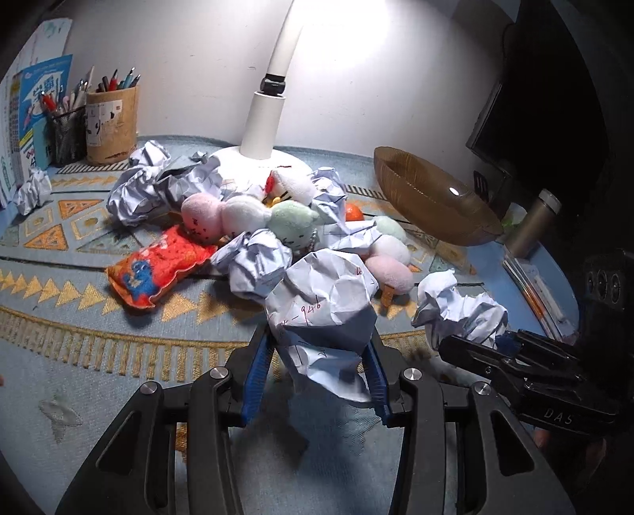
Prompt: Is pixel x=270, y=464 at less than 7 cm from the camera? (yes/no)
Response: no

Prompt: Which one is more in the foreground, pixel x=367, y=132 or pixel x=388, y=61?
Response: pixel x=388, y=61

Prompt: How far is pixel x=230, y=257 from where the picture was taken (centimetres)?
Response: about 16.4 cm

